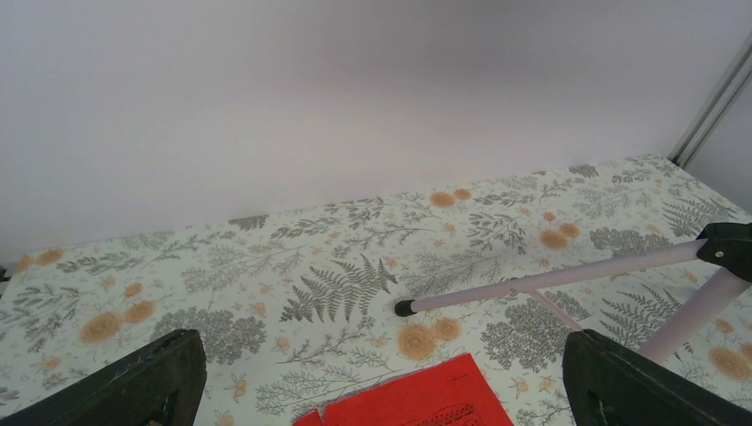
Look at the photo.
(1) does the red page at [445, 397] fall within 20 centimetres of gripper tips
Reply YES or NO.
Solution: NO
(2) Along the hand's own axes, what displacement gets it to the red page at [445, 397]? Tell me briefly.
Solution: You'd move 6.6 centimetres right, 27.0 centimetres down and 20.8 centimetres forward.
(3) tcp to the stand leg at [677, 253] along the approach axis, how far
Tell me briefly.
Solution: 16.1 centimetres or so.
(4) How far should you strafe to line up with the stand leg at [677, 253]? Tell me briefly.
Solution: About 20.7 centimetres right.
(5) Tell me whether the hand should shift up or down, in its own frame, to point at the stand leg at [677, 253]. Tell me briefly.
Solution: It's down.
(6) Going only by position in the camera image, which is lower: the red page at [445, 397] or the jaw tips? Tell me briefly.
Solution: The red page at [445, 397] is lower in the camera image.
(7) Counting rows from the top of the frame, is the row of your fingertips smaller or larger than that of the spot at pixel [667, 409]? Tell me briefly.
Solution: The row number is smaller for the fingertips.
